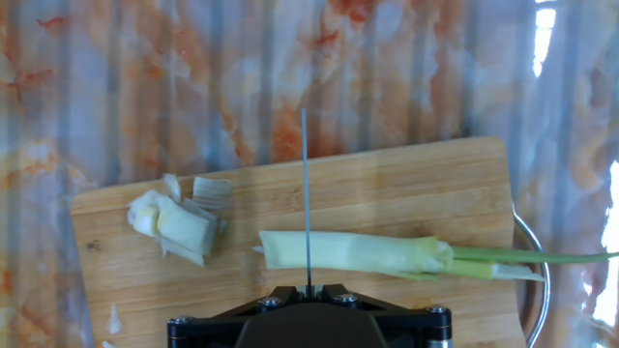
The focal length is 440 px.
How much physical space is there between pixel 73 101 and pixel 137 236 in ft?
0.391

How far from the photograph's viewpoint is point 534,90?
0.345 m

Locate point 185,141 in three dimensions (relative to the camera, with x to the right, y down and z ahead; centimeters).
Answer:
(-10.2, -3.1, 34.9)

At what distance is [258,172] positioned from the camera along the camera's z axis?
0.333 m

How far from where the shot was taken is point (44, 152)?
1.147 ft

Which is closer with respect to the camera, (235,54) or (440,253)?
(440,253)

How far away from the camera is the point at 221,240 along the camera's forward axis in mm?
336

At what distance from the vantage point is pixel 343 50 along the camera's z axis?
343 millimetres

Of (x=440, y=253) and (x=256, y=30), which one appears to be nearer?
(x=440, y=253)

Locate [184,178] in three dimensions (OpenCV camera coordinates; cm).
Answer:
(-9.9, -0.1, 33.4)

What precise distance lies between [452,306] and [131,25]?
13.08 inches

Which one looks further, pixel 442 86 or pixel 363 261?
pixel 442 86

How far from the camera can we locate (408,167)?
33.3 centimetres

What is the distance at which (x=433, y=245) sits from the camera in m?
0.316

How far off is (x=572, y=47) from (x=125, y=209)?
1.208 feet

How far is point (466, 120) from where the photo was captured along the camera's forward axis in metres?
0.346

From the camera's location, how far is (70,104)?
0.347 m

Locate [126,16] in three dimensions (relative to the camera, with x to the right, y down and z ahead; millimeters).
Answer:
(-146, -127, 342)

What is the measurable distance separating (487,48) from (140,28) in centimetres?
27.1

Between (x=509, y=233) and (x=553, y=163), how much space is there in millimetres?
69

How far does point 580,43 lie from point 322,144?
21.7cm
